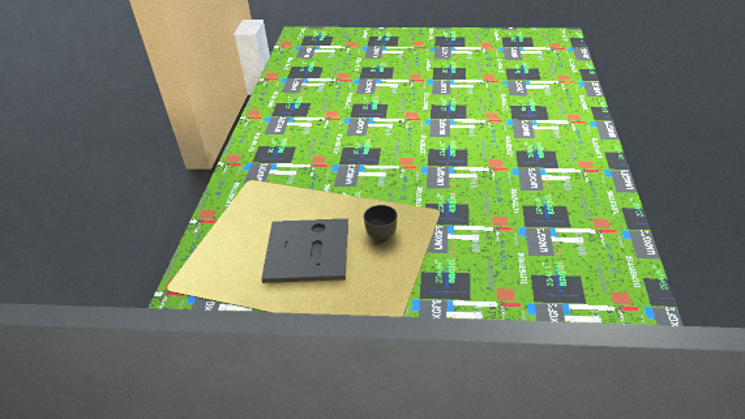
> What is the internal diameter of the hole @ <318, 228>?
1.1 inches.
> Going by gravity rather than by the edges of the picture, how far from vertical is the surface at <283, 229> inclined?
90°.
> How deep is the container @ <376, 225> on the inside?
1.1 inches.
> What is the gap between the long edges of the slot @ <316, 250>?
0.7 inches.
